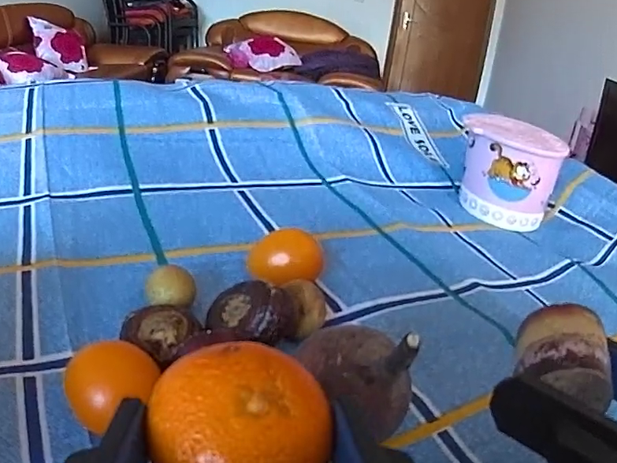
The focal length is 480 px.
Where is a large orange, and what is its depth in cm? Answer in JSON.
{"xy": [236, 416], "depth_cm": 10.2}
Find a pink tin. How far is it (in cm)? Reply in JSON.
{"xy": [512, 159], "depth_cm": 34.7}
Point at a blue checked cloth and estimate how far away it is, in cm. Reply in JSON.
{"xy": [57, 191], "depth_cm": 31.9}
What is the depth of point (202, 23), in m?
3.856
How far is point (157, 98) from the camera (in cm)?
40.5
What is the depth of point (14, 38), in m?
2.439
